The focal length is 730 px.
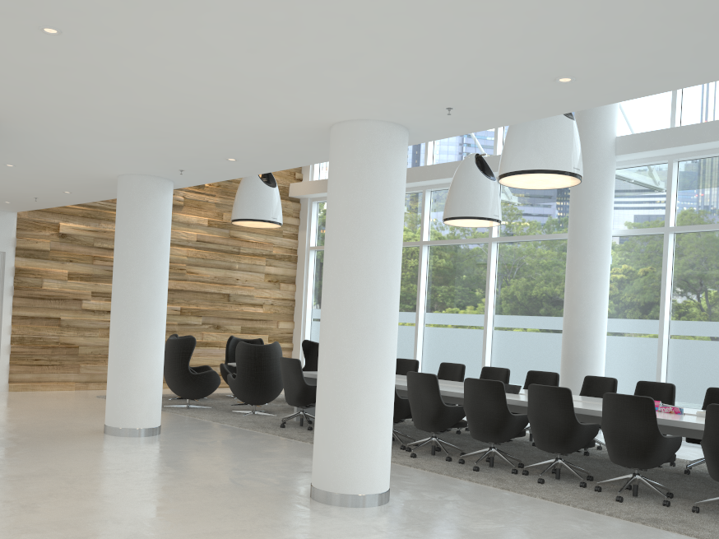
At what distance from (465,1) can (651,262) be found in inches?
345

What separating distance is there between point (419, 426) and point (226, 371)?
579cm

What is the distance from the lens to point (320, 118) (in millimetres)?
5988

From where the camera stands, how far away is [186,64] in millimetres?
4881

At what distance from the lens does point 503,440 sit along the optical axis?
7.52 metres

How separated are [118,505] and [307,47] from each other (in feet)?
11.6

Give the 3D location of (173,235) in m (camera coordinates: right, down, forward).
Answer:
(-3.70, -0.67, 14.56)

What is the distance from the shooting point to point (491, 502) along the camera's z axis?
616cm

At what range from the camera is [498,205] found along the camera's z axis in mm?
10867

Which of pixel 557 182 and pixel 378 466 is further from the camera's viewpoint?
pixel 557 182

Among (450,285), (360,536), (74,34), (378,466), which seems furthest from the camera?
(450,285)

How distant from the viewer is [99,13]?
13.6 feet

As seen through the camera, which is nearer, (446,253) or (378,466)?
(378,466)

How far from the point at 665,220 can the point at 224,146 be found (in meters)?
7.23

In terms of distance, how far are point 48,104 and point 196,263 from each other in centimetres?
908

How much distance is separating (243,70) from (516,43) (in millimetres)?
1786

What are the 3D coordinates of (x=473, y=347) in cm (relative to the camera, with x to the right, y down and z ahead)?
(213, 147, 1364)

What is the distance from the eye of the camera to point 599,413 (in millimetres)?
7270

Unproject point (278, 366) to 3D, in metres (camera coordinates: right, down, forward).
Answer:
(-1.23, 1.47, 10.94)

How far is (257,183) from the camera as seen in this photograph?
12.2 meters

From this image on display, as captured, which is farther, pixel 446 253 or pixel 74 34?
pixel 446 253

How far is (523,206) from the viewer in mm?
13223

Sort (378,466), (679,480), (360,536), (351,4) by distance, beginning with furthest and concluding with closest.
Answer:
1. (679,480)
2. (378,466)
3. (360,536)
4. (351,4)
